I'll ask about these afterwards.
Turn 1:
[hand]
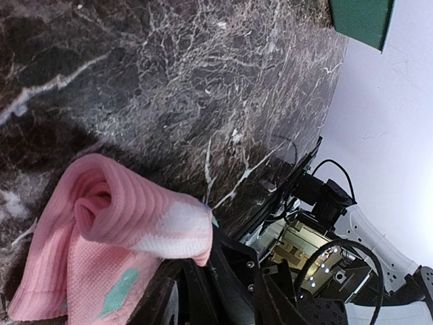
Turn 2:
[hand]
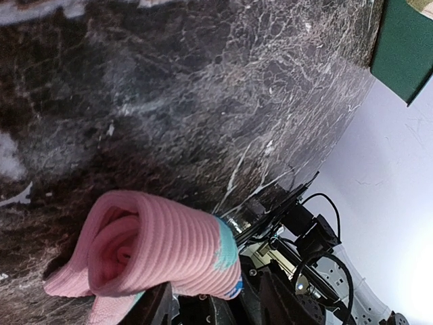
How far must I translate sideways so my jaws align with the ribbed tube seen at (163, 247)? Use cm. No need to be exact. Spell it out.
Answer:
left two centimetres
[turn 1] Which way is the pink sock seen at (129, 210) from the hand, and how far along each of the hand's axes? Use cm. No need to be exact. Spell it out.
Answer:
left three centimetres, up four centimetres, forward zero centimetres
